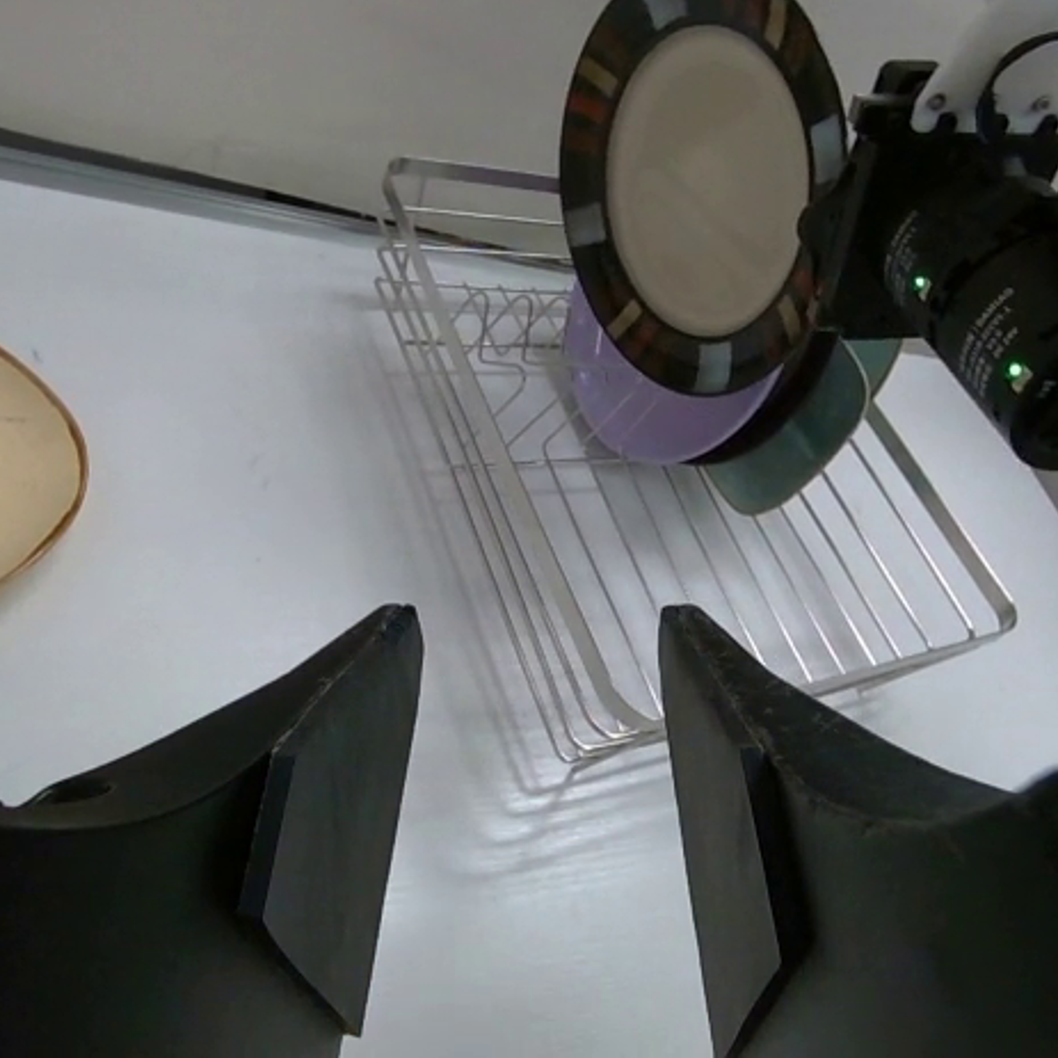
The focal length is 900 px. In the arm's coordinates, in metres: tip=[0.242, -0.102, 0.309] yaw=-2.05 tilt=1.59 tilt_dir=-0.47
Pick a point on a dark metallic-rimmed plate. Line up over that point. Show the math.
Dark metallic-rimmed plate: pixel (730, 7)
Where the gripper would land: (272, 1003)
Error right in the picture ≈ 0.091 m
Error up in the picture ≈ 0.371 m
Picture right, in the arm's axes = (cos(yaw), sin(yaw)) = (cos(-2.05), sin(-2.05)) = (-0.461, -0.887)
Picture up, in the arm's axes = (-sin(yaw), cos(yaw)) = (0.887, -0.461)
Move = error right · picture right + error up · picture up = 0.091 · (-0.461, -0.887) + 0.371 · (0.887, -0.461) = (0.287, -0.252) m
Goal = tip + move = (0.242, -0.102) + (0.287, -0.252) = (0.529, -0.354) m
Length of the move = √(0.287² + (-0.252)²) = 0.382 m
Lined up before the move (within 0.02 m)? 0.382 ≥ 0.02, so no
